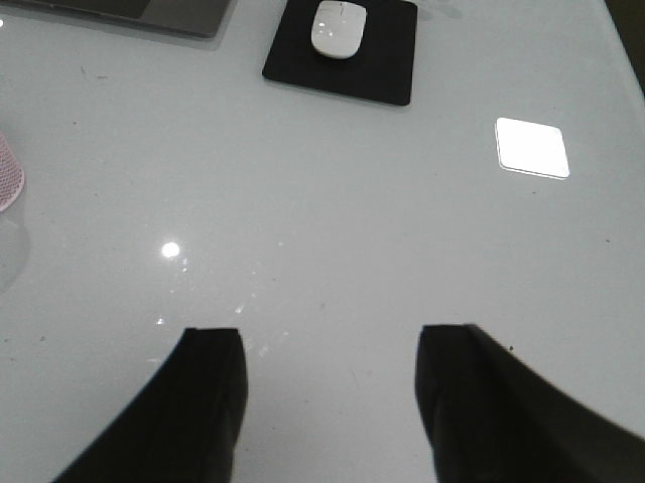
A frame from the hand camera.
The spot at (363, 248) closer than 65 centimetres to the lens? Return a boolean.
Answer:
True
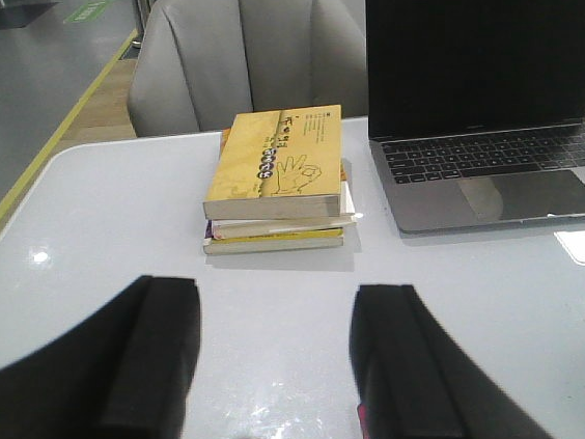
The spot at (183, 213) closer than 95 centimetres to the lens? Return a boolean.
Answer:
True
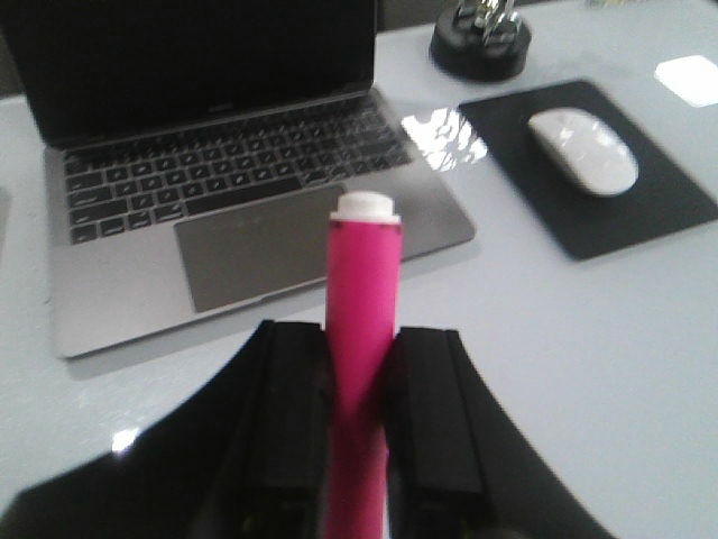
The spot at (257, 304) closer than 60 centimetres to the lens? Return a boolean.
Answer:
True
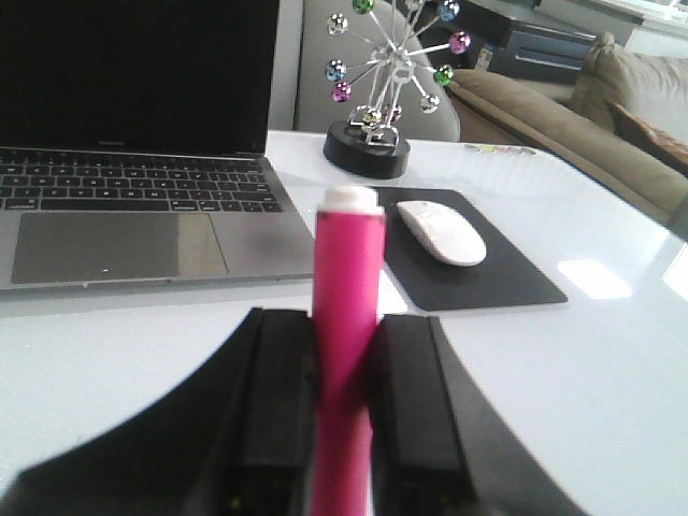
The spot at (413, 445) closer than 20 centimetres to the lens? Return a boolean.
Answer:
True
